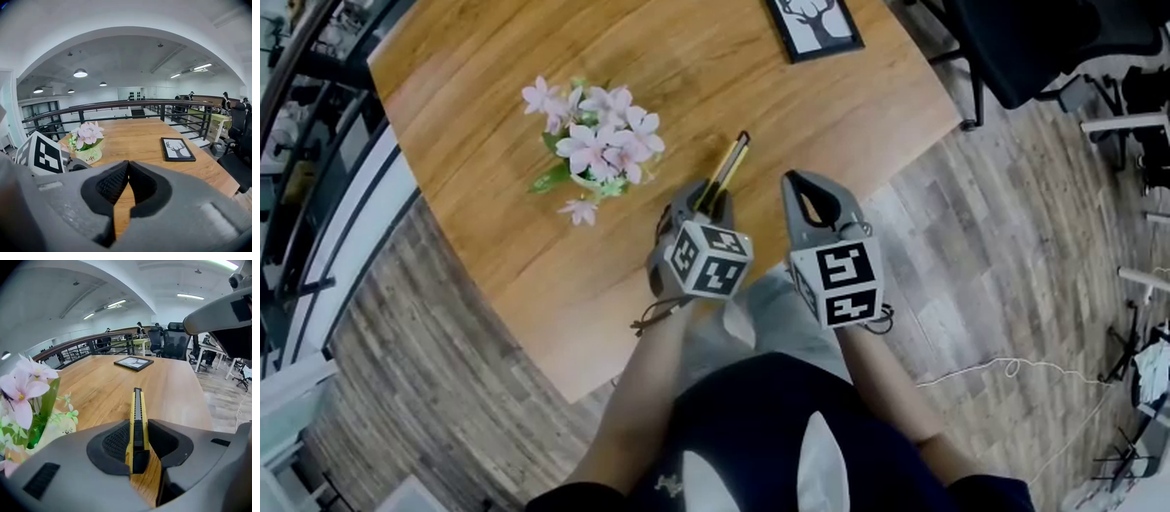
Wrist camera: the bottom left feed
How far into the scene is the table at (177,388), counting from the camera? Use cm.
About 22 cm.
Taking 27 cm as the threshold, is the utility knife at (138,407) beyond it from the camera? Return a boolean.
False
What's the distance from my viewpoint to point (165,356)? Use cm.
About 129 cm.
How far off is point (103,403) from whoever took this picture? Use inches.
About 9 in.
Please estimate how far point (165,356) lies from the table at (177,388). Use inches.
About 54 in.
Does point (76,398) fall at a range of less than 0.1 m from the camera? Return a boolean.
False
